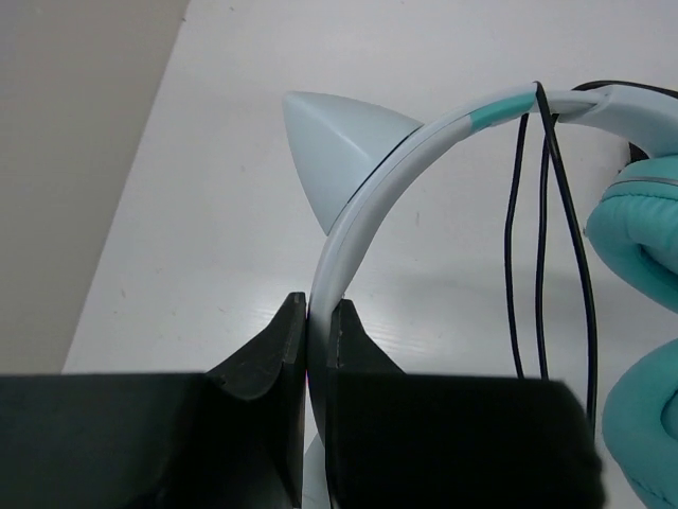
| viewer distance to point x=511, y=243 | 0.413 m |
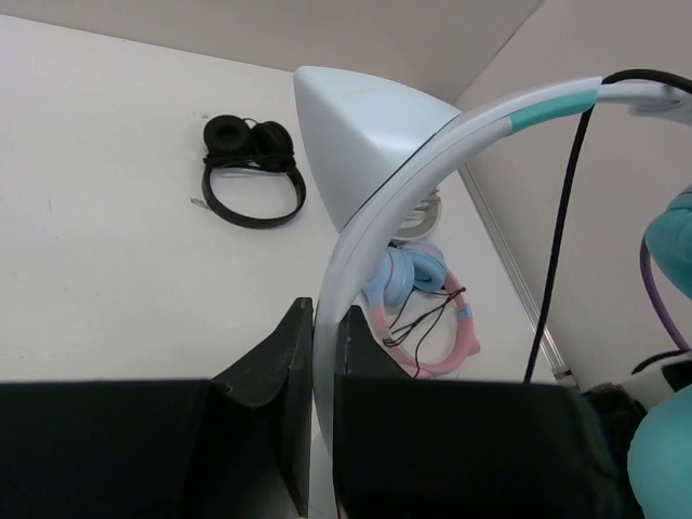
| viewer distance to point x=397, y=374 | 0.081 m |
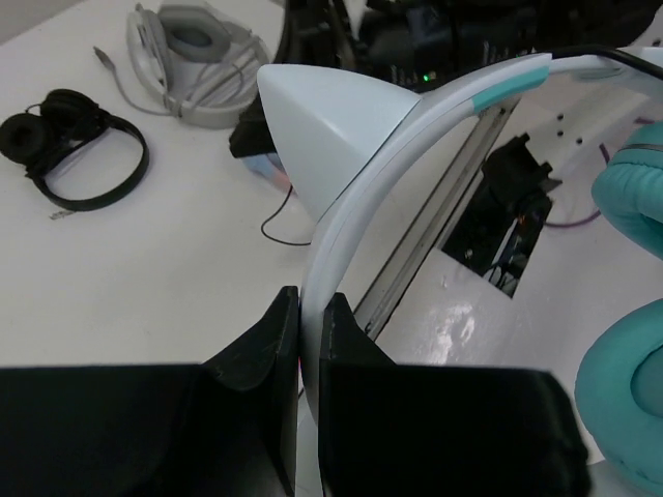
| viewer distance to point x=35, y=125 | 0.520 m |
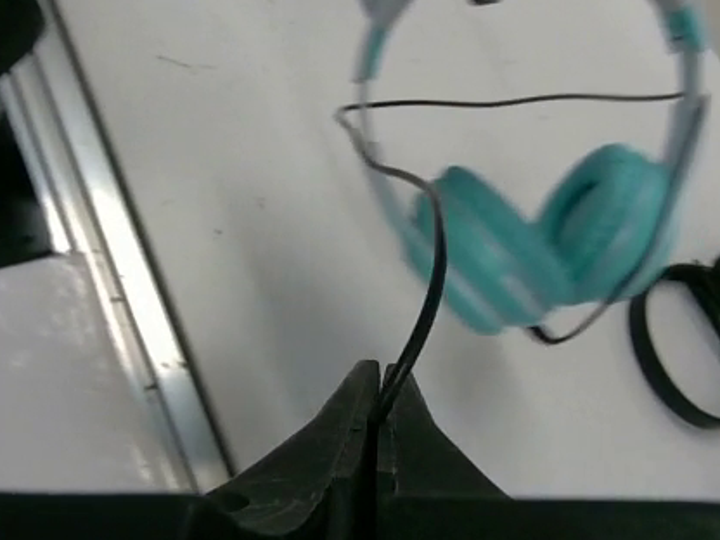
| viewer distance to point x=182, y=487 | 0.409 m |
